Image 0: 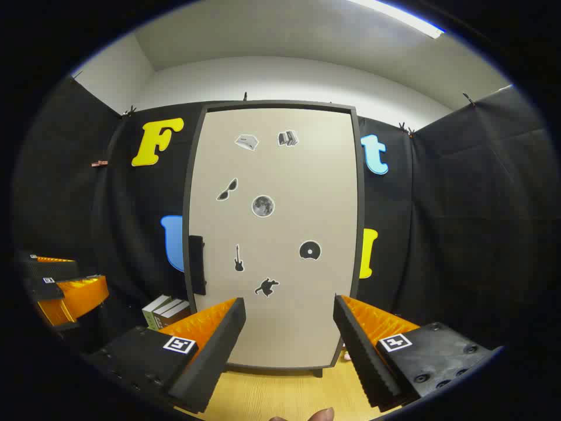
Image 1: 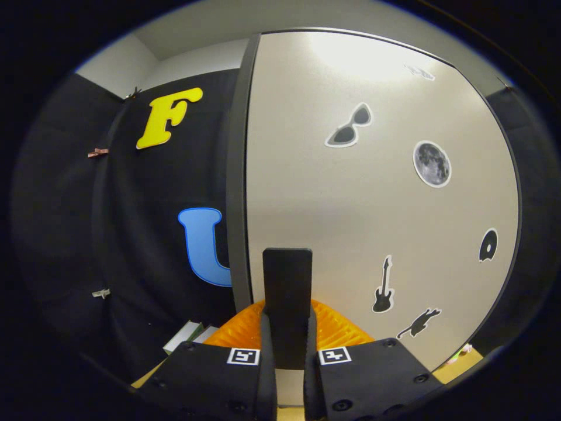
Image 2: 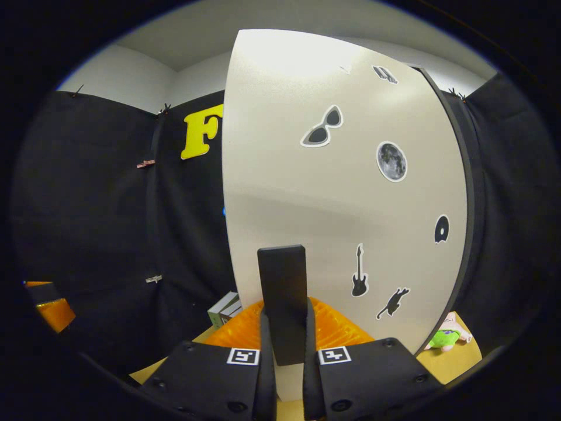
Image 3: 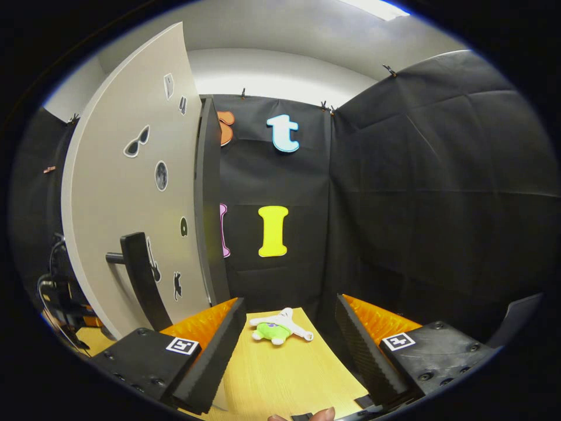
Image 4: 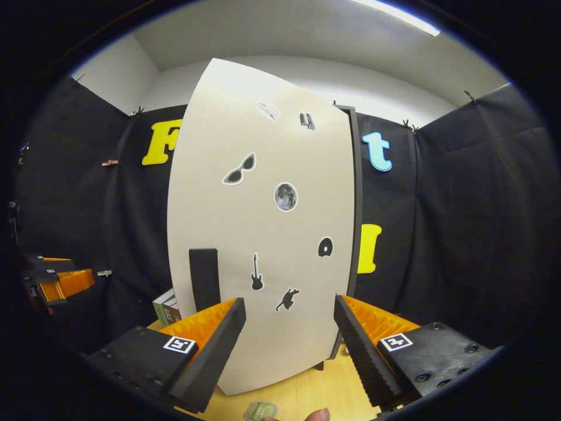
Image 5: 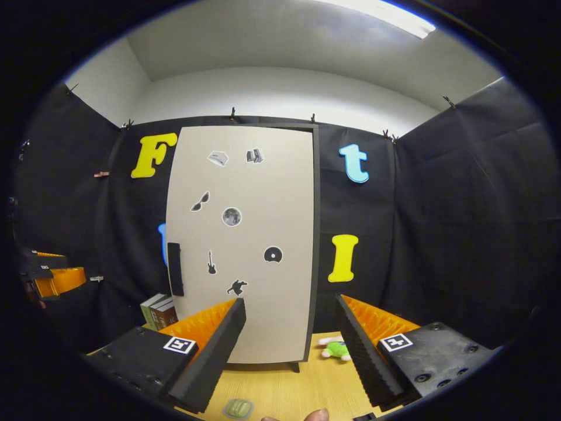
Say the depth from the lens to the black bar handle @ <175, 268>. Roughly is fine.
Approx. 37 cm
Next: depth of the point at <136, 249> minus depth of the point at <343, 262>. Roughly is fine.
Approx. -24 cm
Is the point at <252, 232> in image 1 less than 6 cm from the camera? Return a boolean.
False
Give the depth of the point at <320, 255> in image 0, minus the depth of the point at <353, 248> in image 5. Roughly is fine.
-64 cm
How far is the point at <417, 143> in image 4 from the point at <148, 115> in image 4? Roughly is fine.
Approx. 171 cm
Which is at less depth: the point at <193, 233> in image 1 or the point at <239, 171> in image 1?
The point at <239, 171> in image 1
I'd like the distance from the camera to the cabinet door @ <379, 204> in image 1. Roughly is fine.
Approx. 14 cm
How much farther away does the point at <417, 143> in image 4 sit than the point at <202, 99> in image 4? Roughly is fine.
Approx. 79 cm
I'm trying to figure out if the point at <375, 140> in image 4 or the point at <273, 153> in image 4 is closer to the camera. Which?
The point at <273, 153> in image 4
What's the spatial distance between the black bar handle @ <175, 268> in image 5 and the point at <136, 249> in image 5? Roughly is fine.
Approx. 63 cm
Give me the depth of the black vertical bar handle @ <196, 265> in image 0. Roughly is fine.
Approx. 37 cm
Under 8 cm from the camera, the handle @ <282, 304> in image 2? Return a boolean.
False
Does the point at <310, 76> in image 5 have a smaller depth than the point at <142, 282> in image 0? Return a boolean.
False
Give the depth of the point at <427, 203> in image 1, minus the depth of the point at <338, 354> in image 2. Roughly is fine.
7 cm
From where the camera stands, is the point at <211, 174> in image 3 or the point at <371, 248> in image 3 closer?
The point at <211, 174> in image 3
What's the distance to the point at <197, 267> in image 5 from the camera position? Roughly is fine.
Approx. 39 cm
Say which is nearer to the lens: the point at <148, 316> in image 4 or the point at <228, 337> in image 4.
The point at <228, 337> in image 4
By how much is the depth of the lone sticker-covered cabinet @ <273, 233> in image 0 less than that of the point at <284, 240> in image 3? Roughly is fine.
69 cm
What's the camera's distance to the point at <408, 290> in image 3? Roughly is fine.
Approx. 57 cm
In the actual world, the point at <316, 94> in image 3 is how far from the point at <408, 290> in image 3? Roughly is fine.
Approx. 155 cm
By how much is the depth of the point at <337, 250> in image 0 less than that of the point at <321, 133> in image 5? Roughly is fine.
72 cm
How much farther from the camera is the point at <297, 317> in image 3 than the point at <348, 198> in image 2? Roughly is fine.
59 cm
